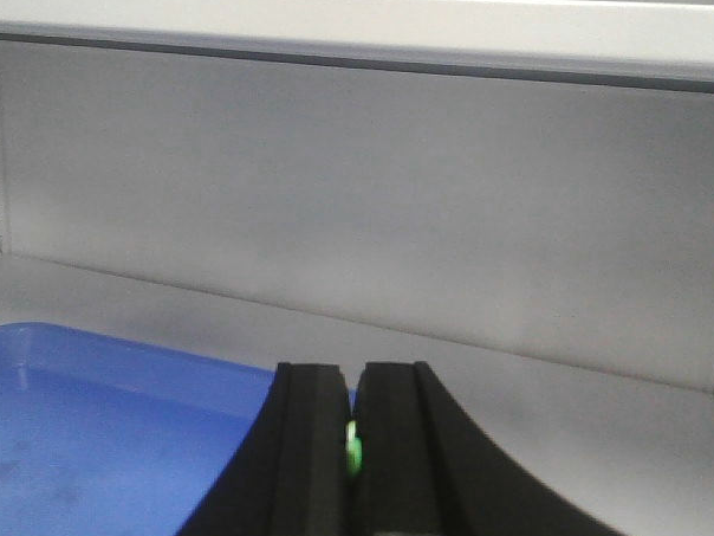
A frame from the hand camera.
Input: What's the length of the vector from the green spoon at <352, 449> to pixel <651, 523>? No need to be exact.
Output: Estimated: 36 centimetres.
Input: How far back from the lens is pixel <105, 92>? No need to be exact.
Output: Approximately 67 centimetres.
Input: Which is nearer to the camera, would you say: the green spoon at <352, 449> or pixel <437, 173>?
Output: Pretty sure it's the green spoon at <352, 449>.
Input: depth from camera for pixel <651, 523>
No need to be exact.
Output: About 37 centimetres.
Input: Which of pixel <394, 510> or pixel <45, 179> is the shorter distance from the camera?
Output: I'd say pixel <394, 510>.
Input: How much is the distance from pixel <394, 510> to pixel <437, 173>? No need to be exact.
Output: Somewhere around 52 centimetres.
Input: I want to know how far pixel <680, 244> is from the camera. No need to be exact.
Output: Around 53 centimetres.
